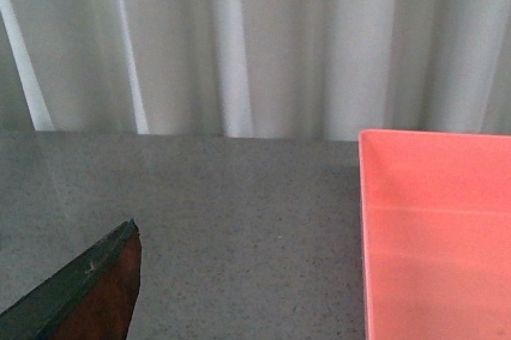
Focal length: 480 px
[INFO] claw tip to the tray located at x=463, y=337 distance: 38.3 cm.
